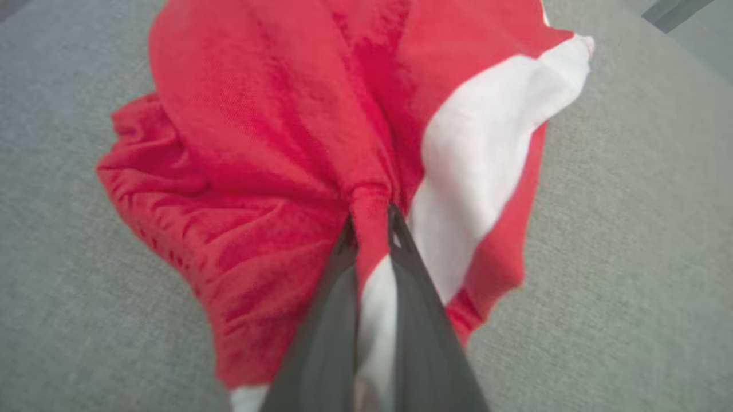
The z-distance from the camera to the point at [128, 19] is thirteen centimetres.
The camera is separated from the point at [130, 266] by ten centimetres.
The camera depth at the point at [590, 395] is eleven centimetres.
The distance from the camera to the point at [184, 141] is ten centimetres.
In camera coordinates, the point at [264, 173] has a depth of ten centimetres.
By my estimate, the point at [534, 380] is eleven centimetres from the camera.
The photo places the point at [136, 293] at a depth of ten centimetres.
